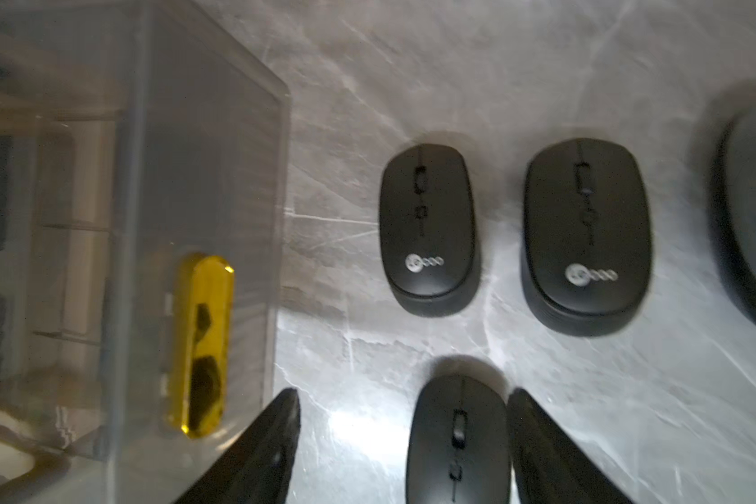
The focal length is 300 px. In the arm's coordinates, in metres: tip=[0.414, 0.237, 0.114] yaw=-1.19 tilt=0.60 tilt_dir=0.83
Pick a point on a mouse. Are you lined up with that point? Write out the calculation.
Mouse: pixel (457, 435)
Where the gripper would land if it went straight down: (449, 330)
Error right in the picture ≈ 0.007 m
Error up in the picture ≈ -0.049 m
Picture right, in the arm's axes = (cos(yaw), sin(yaw)) = (cos(-1.19), sin(-1.19)) = (0.372, -0.928)
Picture up, in the arm's axes = (-sin(yaw), cos(yaw)) = (0.928, 0.372)
Move = error right × picture right + error up × picture up = 0.007 × (0.372, -0.928) + (-0.049) × (0.928, 0.372) = (-0.043, -0.025) m
Target = tip + move = (0.414, 0.237) + (-0.043, -0.025) = (0.371, 0.212) m
Length of the move = √((-0.043)² + (-0.025)²) = 0.050 m
Lined up (within 0.02 m)? 0.050 ≥ 0.02, so no
